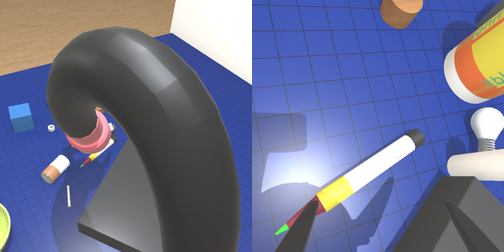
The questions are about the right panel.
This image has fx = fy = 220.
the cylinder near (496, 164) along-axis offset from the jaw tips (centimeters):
3.6
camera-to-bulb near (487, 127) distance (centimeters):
18.8
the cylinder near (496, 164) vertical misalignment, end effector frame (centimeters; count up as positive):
0.3
